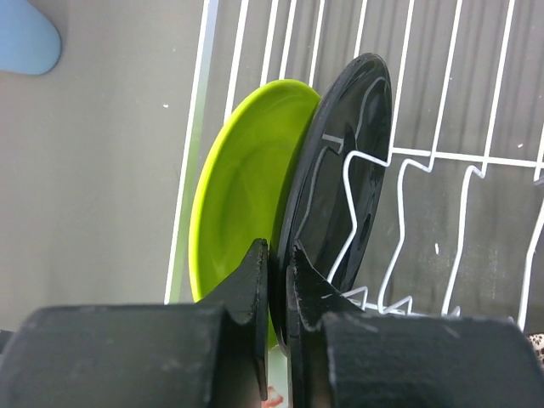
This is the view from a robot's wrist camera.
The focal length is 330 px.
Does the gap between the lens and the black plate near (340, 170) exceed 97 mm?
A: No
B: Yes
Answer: B
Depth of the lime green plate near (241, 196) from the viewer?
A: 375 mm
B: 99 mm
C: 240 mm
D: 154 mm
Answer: D
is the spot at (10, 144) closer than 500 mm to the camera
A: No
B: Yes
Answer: B
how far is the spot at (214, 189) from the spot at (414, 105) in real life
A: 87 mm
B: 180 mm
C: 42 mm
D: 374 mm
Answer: B
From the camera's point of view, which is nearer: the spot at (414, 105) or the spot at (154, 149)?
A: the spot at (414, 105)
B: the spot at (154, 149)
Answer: A
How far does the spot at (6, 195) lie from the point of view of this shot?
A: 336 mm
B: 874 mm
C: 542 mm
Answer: A
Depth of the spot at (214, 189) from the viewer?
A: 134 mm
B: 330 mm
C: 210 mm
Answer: A
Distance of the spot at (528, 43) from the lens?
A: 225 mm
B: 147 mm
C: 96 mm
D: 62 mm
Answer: A
